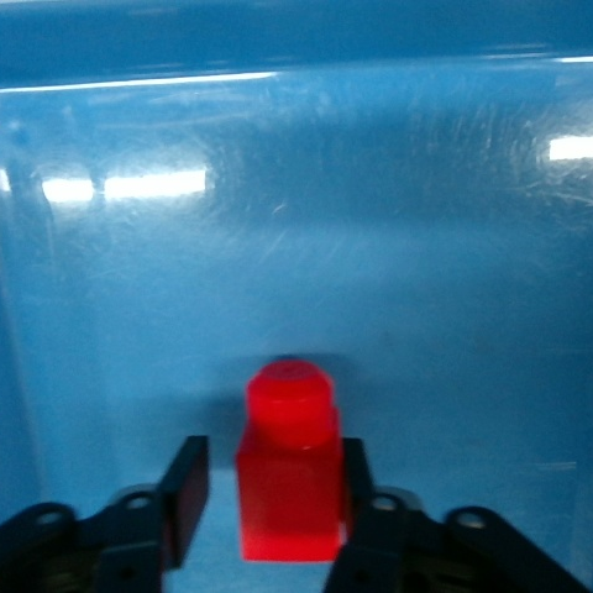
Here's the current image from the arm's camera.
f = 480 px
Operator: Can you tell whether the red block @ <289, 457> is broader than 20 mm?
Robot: yes
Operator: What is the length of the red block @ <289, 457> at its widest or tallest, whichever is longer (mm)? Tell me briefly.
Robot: I'd put the red block @ <289, 457> at 60 mm.
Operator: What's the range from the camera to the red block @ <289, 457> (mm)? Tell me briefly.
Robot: It's 138 mm away.
